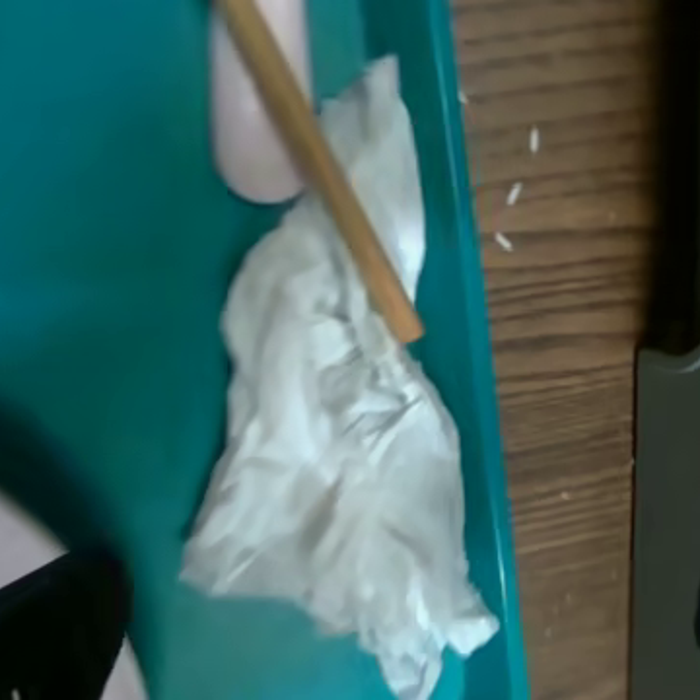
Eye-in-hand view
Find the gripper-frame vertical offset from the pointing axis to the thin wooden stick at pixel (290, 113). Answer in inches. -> up: 2.3 inches
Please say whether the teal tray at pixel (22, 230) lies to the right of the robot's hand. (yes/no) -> no
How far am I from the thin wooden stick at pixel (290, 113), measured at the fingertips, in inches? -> 3.8 inches
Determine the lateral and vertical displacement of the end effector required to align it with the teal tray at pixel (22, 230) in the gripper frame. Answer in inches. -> left: 3.4 inches / up: 1.4 inches
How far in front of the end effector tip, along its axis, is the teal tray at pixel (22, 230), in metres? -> 0.066 metres
